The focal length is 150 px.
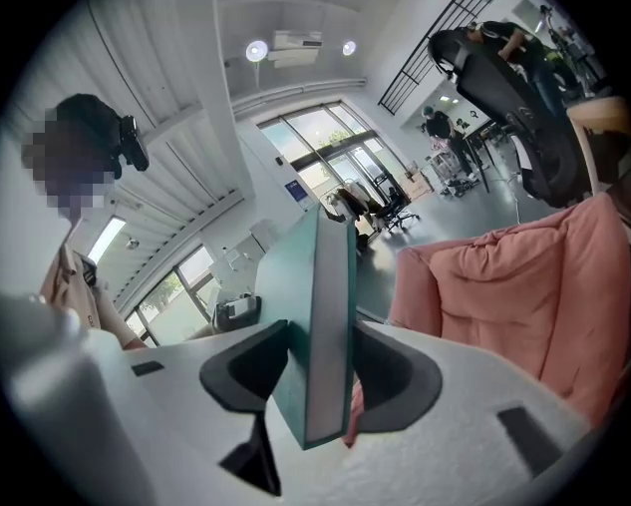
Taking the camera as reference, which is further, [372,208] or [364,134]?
[364,134]

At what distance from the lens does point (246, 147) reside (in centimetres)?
292.4

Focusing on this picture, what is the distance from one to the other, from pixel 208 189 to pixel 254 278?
1.733 meters

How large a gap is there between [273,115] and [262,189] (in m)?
2.648

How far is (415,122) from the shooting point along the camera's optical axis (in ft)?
13.378

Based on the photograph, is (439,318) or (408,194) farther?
(408,194)

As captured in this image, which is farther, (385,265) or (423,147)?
(423,147)

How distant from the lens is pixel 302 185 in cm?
315.8

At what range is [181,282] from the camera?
2.574 m

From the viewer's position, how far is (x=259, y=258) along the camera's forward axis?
2387 millimetres

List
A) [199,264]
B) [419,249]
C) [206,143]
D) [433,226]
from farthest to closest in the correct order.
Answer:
1. [199,264]
2. [433,226]
3. [206,143]
4. [419,249]

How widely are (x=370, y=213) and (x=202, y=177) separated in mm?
3357

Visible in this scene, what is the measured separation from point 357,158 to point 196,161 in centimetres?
408.7

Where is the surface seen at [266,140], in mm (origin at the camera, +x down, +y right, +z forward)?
(-2770, -1220, 3074)

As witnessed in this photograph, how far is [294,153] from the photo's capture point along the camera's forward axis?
3.508m

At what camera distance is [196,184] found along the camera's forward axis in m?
1.838

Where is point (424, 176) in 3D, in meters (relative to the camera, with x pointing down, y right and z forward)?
(-2.051, 2.921, 3.216)

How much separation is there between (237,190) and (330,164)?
250.8 centimetres

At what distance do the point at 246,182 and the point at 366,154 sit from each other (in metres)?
3.774

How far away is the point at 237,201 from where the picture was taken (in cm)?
271.5

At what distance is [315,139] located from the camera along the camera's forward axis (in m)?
3.702

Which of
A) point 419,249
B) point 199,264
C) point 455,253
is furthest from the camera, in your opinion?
point 199,264

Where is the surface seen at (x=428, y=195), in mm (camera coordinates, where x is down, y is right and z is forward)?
(-1504, 2958, 3222)
